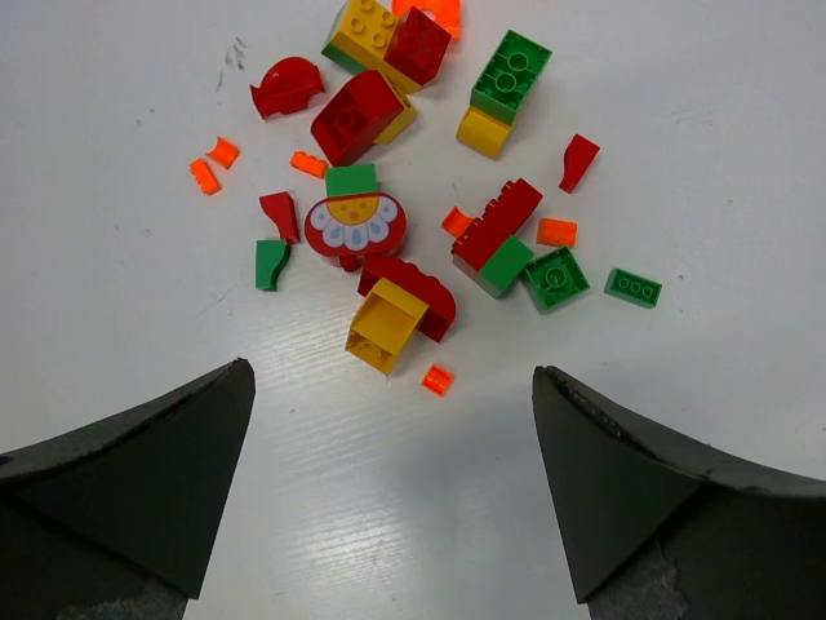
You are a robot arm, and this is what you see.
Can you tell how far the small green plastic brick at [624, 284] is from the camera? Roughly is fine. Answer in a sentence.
The distance from the camera to the small green plastic brick at [624, 284] comes out to 0.33 metres.
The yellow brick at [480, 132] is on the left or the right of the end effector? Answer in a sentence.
Horizontally, the yellow brick at [480, 132] is offset from the gripper to the right.
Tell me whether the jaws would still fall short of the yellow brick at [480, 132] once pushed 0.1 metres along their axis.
yes
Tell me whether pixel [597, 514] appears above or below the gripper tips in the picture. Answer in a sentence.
In the picture, pixel [597, 514] is below the gripper tips.
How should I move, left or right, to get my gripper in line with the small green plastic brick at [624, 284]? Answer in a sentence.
Aligning the TCP with the small green plastic brick at [624, 284] requires a shift to the right.
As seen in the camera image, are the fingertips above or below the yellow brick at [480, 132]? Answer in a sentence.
In the camera image, the fingertips are below the yellow brick at [480, 132].
